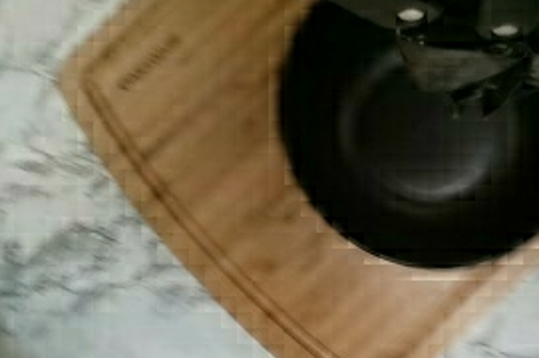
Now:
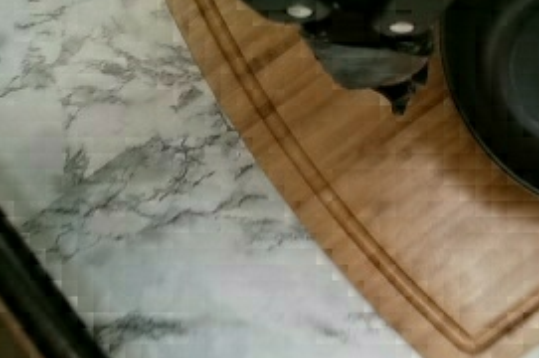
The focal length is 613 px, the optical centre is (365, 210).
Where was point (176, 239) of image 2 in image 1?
[102, 310]
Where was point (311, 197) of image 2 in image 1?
[210, 264]
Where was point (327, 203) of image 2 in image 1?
[224, 268]
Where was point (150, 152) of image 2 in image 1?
[72, 235]
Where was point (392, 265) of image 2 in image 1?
[286, 317]
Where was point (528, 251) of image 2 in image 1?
[403, 293]
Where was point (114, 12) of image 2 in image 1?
[29, 117]
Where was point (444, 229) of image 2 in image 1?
[328, 282]
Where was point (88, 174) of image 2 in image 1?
[22, 259]
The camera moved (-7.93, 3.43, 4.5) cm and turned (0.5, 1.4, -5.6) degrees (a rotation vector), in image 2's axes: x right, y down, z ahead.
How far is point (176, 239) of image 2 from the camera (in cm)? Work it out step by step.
Same point in image 1: (102, 310)
Lens distortion: small
Corrected for the turn = (102, 310) rotated by (-0.5, -1.4, 5.6) degrees = (75, 289)
Shift in x = 75 - 176 = -101 px
Pixels from centre = 75 - 365 = -290 px
Depth = (focal length * move right - pixels from centre * move ahead) / shift = (613 * (-7.93) - (-290) * 4.5) / (-101) = (-4861.09 - (-1305)) / (-101) = -3556.09 / (-101) = 35.2 cm
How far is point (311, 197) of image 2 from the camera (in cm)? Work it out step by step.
Same point in image 1: (210, 264)
Lens distortion: small
Corrected for the turn = (210, 264) rotated by (-0.5, -1.4, 5.6) degrees = (189, 254)
Shift in x = 189 - 311 = -122 px
Pixels from centre = 189 - 365 = -176 px
Depth = (focal length * move right - pixels from centre * move ahead) / shift = (613 * (-7.93) - (-176) * 4.5) / (-122) = (-4861.09 - (-792)) / (-122) = -4069.09 / (-122) = 33.4 cm
